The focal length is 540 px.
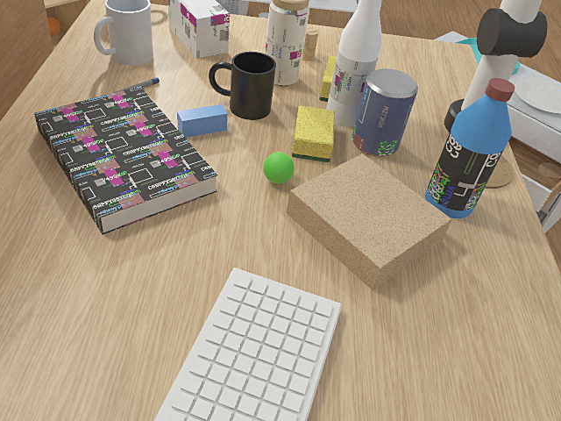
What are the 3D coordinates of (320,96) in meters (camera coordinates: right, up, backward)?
(0.067, 0.191, -0.906)

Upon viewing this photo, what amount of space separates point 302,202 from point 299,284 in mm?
105

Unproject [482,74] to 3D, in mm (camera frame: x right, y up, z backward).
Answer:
(301, 202, -813)

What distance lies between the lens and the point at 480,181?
0.697m

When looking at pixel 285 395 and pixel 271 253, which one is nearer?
pixel 285 395

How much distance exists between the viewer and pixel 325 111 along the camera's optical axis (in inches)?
32.58

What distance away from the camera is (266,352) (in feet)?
1.784

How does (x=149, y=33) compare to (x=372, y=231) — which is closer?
(x=372, y=231)

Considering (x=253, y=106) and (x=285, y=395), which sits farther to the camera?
(x=253, y=106)

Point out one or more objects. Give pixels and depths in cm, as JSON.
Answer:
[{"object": "box", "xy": [200, 25], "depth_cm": 92.4}, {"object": "mug", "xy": [247, 85], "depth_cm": 80.8}, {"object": "cylinder", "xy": [310, 44], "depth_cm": 97.8}]

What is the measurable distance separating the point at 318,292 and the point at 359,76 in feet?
1.145

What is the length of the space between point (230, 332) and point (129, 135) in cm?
33.4

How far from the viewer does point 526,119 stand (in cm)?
181.3

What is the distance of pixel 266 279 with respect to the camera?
2.010ft

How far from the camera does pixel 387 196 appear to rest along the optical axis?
695 mm

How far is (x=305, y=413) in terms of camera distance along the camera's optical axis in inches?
19.92

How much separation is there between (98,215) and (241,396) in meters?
0.273

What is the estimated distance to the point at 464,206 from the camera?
0.725 metres
